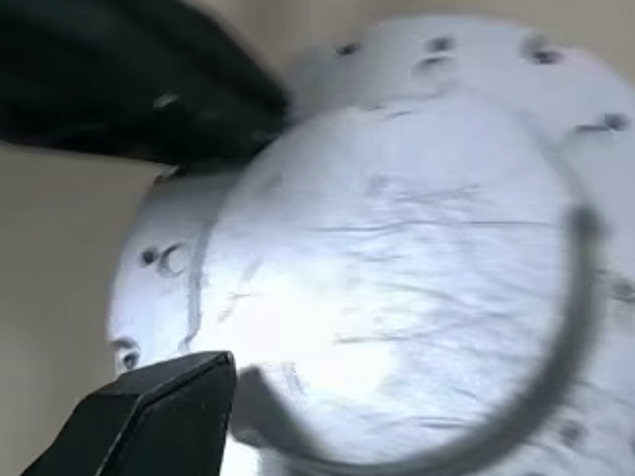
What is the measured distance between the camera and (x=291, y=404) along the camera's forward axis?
10.9 cm

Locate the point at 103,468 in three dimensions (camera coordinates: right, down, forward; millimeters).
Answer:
(-18, 20, 68)

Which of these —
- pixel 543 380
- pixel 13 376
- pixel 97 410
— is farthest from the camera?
pixel 13 376

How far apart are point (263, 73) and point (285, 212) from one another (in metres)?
0.023

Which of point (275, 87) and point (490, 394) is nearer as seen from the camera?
point (490, 394)

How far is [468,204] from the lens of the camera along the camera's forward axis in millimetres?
107

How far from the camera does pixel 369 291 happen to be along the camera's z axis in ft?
0.358

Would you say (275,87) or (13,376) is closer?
(275,87)

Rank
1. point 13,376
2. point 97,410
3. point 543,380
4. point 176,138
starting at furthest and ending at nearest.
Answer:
point 13,376
point 176,138
point 543,380
point 97,410

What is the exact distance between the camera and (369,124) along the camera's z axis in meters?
0.117

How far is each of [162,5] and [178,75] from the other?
10 mm

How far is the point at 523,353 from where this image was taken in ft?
0.324

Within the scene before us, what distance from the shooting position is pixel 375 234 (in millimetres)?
111

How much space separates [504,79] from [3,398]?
11.9 centimetres

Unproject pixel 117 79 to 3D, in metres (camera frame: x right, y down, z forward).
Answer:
(-0.027, -0.022, 0.113)

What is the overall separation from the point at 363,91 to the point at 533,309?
0.045 m

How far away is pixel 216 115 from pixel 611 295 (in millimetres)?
61

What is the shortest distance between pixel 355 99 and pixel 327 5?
0.056m

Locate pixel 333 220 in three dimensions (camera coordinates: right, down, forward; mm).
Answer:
(3, -2, 114)

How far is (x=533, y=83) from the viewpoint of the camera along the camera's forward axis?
0.382 feet

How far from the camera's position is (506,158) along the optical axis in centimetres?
10.8

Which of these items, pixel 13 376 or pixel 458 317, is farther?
pixel 13 376

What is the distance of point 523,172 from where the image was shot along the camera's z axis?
0.107m
